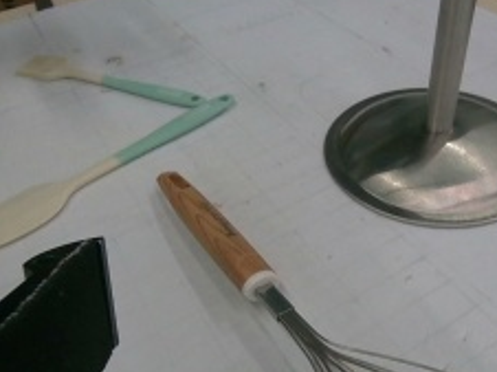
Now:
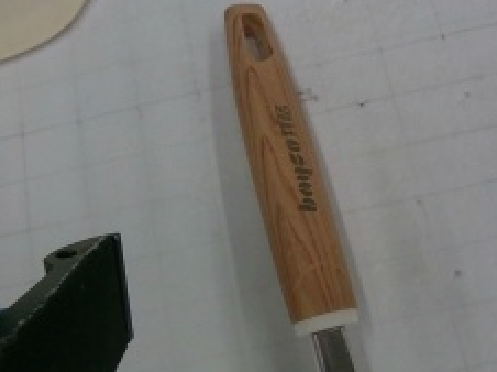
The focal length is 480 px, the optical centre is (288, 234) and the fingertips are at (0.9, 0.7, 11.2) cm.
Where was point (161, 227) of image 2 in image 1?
[142, 291]
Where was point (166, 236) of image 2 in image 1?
[146, 295]
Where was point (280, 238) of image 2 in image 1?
[220, 251]
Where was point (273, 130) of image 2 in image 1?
[201, 210]
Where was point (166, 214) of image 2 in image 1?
[143, 284]
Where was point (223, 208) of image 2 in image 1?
[180, 269]
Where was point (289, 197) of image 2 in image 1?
[219, 233]
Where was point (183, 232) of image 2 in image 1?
[158, 289]
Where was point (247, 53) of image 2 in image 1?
[176, 187]
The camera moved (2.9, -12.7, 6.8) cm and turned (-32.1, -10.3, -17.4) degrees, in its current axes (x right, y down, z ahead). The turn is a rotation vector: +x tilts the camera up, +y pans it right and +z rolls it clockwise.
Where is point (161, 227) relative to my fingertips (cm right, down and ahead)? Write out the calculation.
Match in image 1: (142, 291)
Lens distortion: small
Without the rotation = (142, 291) rotated by (32.1, 10.3, 17.4) degrees = (254, -25)
Shift in y = -25 - 227 = -252 px
Pixels from centre = -25 - 234 = -259 px
Depth = (focal length * move down - pixels from centre * move ahead) / shift = (480 * (-12.7) - (-259) * 6.8) / (-252) = (-6096 - (-1761.2)) / (-252) = -4334.8 / (-252) = 17.2 cm
Right of the camera = (x - centre x) * depth / focal length = (161 - 288) * 17.2 / 480 = -4.6 cm
Down from the camera = (y - centre y) * depth / focal length = (227 - 234) * 17.2 / 480 = -0.3 cm
Offset = (right, down, depth) - fingertips = (-4.6, -0.3, 17.2) - (0.9, 0.7, 11.2) = (-5.5, -1.0, 6.0) cm
Between the fingers? no
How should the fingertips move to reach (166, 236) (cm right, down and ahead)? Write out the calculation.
Match in image 1: (146, 295)
Lens distortion: small
Without the rotation = (146, 295) rotated by (32.1, 10.3, 17.4) degrees = (258, -19)
Shift in y = -19 - 236 = -255 px
Pixels from centre = -19 - 234 = -253 px
Depth = (focal length * move down - pixels from centre * move ahead) / shift = (480 * (-12.7) - (-253) * 6.8) / (-255) = (-6096 - (-1720.4)) / (-255) = -4375.6 / (-255) = 17.2 cm
Right of the camera = (x - centre x) * depth / focal length = (166 - 288) * 17.2 / 480 = -4.4 cm
Down from the camera = (y - centre y) * depth / focal length = (236 - 234) * 17.2 / 480 = 0.1 cm
Offset = (right, down, depth) - fingertips = (-4.4, 0.1, 17.2) - (0.9, 0.7, 11.2) = (-5.3, -0.6, 6.0) cm
Between the fingers? no
